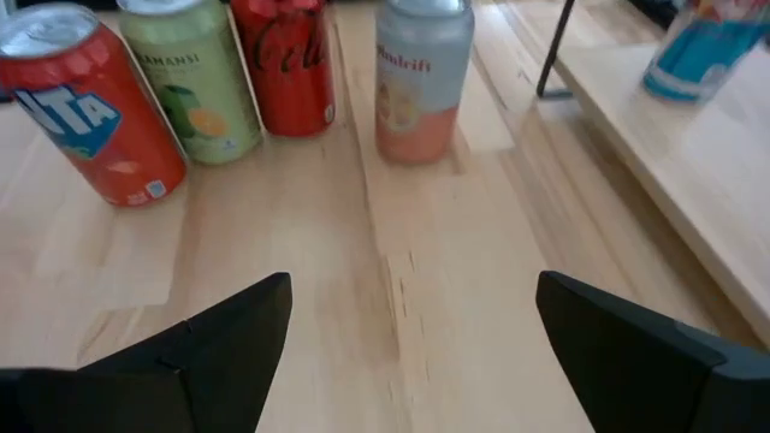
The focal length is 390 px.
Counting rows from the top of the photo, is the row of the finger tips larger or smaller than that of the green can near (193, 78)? The row number is larger for the finger tips.
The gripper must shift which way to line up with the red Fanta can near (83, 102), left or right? left
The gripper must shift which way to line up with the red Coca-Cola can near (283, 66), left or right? left
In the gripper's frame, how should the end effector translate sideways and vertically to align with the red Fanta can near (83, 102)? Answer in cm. Shift 17.9 cm to the left and 4.1 cm up.
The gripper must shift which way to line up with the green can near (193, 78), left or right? left
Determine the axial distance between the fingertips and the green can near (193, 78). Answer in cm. Close to 17.4 cm.
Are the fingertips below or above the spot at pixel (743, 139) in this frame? In the frame, the fingertips are below the spot at pixel (743, 139).
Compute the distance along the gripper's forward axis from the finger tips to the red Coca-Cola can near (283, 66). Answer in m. 0.203 m.
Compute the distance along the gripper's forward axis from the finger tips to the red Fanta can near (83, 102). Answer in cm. 13.1 cm more.
